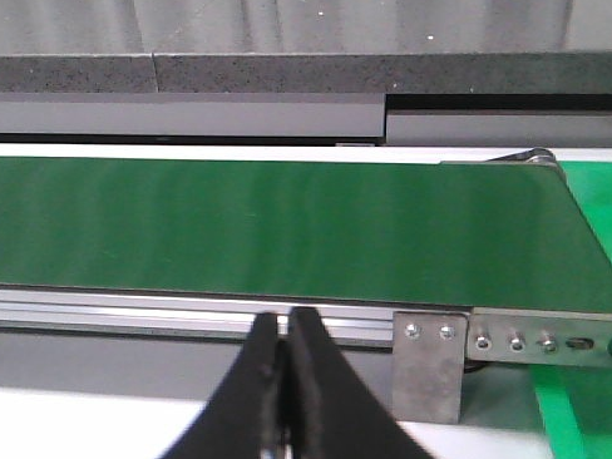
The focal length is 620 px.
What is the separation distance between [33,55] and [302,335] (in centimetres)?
58.1

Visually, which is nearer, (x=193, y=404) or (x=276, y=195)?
(x=193, y=404)

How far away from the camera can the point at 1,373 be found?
365 mm

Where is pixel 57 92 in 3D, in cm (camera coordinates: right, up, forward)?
(-24.8, 13.7, 60.1)

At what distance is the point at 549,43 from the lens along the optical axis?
0.56m

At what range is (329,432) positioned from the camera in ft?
0.25

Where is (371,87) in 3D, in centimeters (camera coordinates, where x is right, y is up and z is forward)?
(6.2, 13.4, 57.5)

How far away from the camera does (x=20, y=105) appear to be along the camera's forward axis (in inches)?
24.46

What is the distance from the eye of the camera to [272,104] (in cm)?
60.3

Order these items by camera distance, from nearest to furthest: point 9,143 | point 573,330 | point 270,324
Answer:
point 270,324 < point 573,330 < point 9,143

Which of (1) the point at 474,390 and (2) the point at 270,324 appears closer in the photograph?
(2) the point at 270,324

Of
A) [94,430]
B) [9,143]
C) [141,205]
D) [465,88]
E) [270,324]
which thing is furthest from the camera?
[9,143]

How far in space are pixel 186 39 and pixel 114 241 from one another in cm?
33.2

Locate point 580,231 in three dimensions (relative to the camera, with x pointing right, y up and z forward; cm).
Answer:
(15.0, -0.1, 34.8)

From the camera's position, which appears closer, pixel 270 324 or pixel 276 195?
pixel 270 324

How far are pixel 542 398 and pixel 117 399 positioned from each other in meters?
0.22

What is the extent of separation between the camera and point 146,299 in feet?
1.01

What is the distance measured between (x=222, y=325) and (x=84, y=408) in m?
0.10

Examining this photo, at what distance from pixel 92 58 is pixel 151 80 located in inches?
2.34

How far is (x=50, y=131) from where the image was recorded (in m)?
0.64

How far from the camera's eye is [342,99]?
1.947ft

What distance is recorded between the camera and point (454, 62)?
21.81 inches

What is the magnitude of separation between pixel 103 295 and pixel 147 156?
306 millimetres
